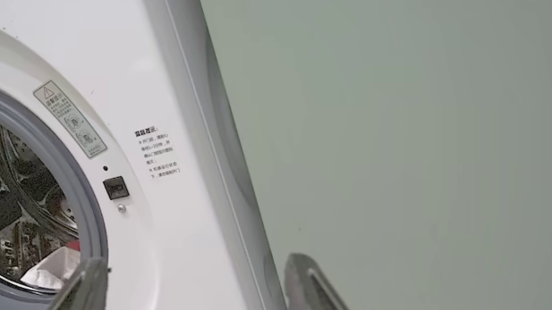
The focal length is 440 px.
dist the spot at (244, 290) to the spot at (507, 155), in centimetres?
25.6 centimetres
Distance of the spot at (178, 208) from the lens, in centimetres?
40.6 centimetres
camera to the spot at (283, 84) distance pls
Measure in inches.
14.5 inches
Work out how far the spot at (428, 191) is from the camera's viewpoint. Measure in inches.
15.5 inches
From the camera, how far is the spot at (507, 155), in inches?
14.9 inches
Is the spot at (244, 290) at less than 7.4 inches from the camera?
Nope
